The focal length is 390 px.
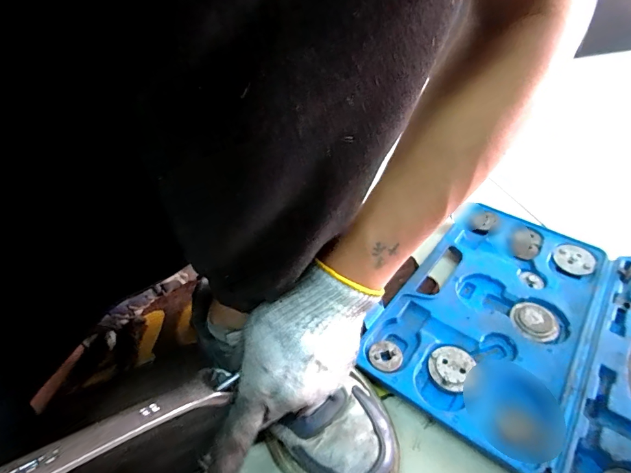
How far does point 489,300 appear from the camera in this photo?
1.528 feet

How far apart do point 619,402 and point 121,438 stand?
415 mm

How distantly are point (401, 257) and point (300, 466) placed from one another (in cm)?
20.3

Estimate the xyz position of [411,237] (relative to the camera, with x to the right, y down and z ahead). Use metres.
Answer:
(0.067, 0.001, 0.263)

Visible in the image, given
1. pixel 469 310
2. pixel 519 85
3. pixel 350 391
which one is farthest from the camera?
pixel 469 310

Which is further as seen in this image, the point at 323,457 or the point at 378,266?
the point at 323,457

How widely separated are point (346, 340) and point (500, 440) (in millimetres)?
185

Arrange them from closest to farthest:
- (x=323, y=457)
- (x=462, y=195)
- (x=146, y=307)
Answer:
1. (x=462, y=195)
2. (x=323, y=457)
3. (x=146, y=307)

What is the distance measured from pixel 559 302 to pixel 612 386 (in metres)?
0.11

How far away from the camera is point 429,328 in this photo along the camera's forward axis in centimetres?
43.1

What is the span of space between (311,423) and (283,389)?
8.9 centimetres

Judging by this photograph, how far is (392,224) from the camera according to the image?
0.26 metres

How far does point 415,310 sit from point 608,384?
7.93 inches

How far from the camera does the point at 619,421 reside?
33.7 cm

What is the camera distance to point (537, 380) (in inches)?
14.88

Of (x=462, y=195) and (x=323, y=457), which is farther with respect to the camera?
(x=323, y=457)

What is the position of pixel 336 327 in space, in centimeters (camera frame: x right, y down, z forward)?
(1.6, 6.5, 27.5)

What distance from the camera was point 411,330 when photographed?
0.44 metres

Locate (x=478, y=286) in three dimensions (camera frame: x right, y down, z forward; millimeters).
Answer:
(210, 64, 479)

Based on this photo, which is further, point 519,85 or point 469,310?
point 469,310

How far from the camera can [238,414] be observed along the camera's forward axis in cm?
26.6

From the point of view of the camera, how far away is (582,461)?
0.32 meters

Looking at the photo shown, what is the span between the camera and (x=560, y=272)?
0.49 meters
